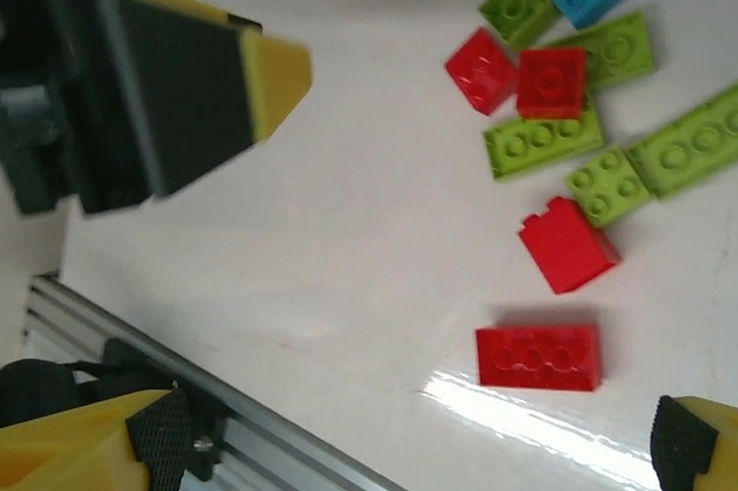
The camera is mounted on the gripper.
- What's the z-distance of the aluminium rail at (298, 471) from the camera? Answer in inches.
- Approximately 15.6in
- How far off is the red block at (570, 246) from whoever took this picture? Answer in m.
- Approximately 0.258m
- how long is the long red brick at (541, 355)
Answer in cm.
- Approximately 6.6cm
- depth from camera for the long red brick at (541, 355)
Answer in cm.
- Approximately 27.5cm
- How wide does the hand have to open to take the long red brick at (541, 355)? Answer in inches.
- Approximately 1.3in
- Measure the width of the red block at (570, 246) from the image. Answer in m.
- Approximately 0.033m
